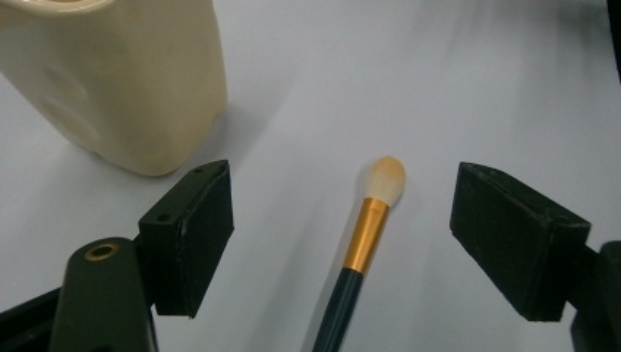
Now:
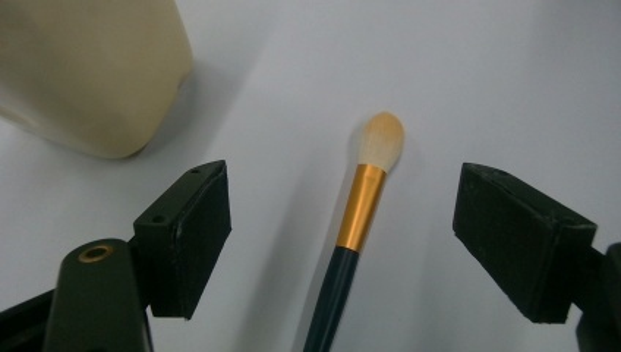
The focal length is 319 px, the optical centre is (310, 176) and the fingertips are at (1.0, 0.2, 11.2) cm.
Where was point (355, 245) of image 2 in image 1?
[360, 267]
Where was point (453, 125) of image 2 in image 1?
[448, 171]
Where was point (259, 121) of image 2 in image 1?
[279, 157]
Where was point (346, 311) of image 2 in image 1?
[351, 326]
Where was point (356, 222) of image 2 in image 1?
[362, 247]
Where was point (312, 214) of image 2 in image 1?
[321, 241]
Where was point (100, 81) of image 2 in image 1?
[160, 104]
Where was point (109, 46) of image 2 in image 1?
[173, 78]
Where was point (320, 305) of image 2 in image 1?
[326, 321]
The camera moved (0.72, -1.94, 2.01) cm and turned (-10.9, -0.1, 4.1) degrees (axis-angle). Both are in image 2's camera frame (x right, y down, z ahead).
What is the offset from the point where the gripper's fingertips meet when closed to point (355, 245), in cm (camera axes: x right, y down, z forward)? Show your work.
Match in image 1: (360, 267)
Lens distortion: small
Corrected for the turn = (360, 267) rotated by (10.9, 0.1, -4.1) degrees = (363, 200)
Disparity in y = 200 - 245 = -45 px
Pixels from centre = 200 - 176 = 24 px
Depth = (focal length * move down - pixels from centre * move ahead) / disparity = (319 * (-1.94) - 24 * 2.01) / (-45) = (-618.86 - 48.24) / (-45) = -667.1 / (-45) = 14.8 cm
Right of the camera = (x - centre x) * depth / focal length = (355 - 310) * 14.8 / 319 = 2.1 cm
Down from the camera = (y - centre y) * depth / focal length = (245 - 176) * 14.8 / 319 = 3.2 cm
From the fingertips = (right, down, depth) - fingertips = (2.1, 3.2, 14.8) - (1.0, 0.2, 11.2) = (1.1, 3.0, 3.6) cm
Is that point where the fingertips would close? no
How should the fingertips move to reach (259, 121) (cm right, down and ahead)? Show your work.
Match in image 1: (279, 157)
Lens distortion: small
Corrected for the turn = (279, 157) rotated by (10.9, 0.1, -4.1) degrees = (275, 97)
Disparity in y = 97 - 121 = -24 px
Pixels from centre = 97 - 176 = -79 px
Depth = (focal length * move down - pixels from centre * move ahead) / disparity = (319 * (-1.94) - (-79) * 2.01) / (-24) = (-618.86 - (-158.79)) / (-24) = -460.07 / (-24) = 19.2 cm
Right of the camera = (x - centre x) * depth / focal length = (259 - 310) * 19.2 / 319 = -3.1 cm
Down from the camera = (y - centre y) * depth / focal length = (121 - 176) * 19.2 / 319 = -3.3 cm
From the fingertips = (right, down, depth) - fingertips = (-3.1, -3.3, 19.2) - (1.0, 0.2, 11.2) = (-4.1, -3.5, 8.0) cm
Is that point where the fingertips would close? no
